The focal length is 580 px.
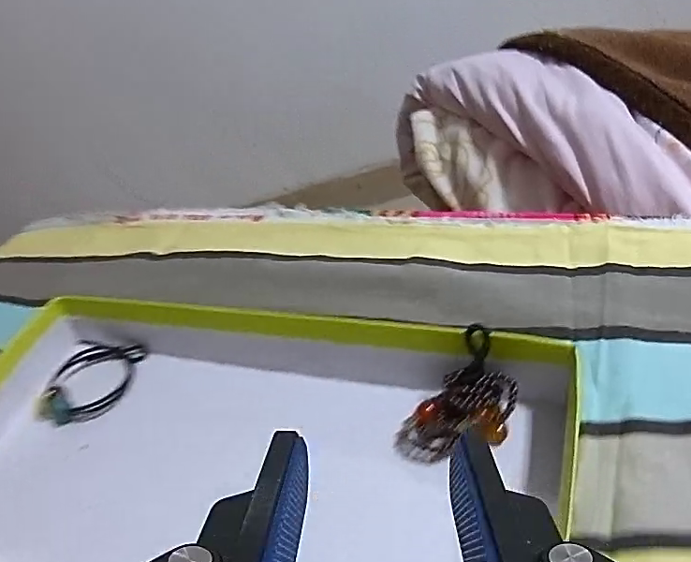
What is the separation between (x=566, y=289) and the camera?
273mm

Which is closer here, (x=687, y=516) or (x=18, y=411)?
(x=687, y=516)

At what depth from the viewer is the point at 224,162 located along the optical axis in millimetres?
1276

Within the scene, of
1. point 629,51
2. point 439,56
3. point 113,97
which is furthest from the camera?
point 439,56

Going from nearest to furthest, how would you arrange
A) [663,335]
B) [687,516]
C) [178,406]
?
[687,516] → [663,335] → [178,406]

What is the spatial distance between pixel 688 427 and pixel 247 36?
114.9 centimetres

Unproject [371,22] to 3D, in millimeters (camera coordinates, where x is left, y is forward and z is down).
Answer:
(-51, 1166, -561)

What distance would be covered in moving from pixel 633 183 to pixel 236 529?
1.325ft

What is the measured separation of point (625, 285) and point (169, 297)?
25.7cm

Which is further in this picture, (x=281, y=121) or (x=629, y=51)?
(x=281, y=121)

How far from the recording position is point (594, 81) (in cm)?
48.0

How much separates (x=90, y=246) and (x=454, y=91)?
0.39 m

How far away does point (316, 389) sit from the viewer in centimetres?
25.5

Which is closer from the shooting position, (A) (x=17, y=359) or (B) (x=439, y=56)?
(A) (x=17, y=359)

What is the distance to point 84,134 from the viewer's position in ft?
3.81

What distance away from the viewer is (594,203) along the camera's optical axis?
0.42 meters

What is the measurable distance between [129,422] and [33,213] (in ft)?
3.90

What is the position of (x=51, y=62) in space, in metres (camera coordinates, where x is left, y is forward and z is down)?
(0.627, 1.054, -0.469)

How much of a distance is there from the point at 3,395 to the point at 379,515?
21.1 cm

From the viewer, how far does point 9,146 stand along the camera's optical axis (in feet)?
3.70

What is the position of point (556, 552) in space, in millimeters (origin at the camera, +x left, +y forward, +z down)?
(-31, 74, 40)

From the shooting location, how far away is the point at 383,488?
208mm

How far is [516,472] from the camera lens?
20.1cm
